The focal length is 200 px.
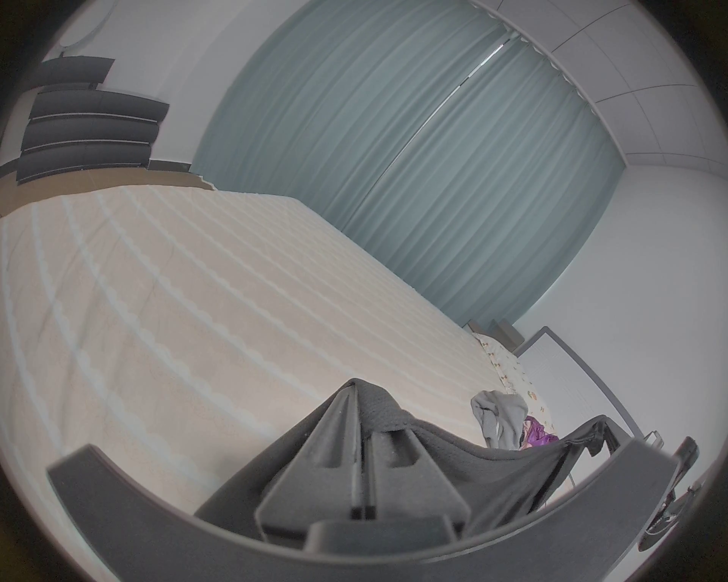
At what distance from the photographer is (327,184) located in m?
1.293

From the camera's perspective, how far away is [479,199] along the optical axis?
120.0 centimetres

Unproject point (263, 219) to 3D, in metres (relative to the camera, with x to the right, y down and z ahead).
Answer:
(-0.324, -0.233, 0.574)

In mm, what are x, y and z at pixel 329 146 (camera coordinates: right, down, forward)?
(-239, -1019, 1184)

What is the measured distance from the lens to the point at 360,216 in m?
1.355

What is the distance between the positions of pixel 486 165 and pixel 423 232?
2.241ft

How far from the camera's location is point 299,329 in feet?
1.059

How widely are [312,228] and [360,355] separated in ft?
2.082

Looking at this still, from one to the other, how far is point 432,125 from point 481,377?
153.9 cm

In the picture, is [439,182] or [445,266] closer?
[439,182]

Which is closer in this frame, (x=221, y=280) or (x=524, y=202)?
(x=221, y=280)

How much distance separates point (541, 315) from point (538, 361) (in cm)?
43.8

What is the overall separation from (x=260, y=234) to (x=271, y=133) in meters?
1.326

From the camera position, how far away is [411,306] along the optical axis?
857mm

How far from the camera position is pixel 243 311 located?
270mm

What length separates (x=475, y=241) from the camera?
1315 millimetres

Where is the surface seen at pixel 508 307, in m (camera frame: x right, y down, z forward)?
(1.264, 0.138, 1.470)

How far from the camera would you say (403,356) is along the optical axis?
0.472 meters

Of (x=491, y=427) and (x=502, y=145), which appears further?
(x=502, y=145)

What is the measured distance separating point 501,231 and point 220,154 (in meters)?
2.401

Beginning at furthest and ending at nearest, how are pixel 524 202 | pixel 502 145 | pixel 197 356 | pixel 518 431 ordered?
pixel 524 202 > pixel 502 145 > pixel 518 431 > pixel 197 356

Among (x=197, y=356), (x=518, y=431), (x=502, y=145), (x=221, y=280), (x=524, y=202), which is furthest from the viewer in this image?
(x=524, y=202)

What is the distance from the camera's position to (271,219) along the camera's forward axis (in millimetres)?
607
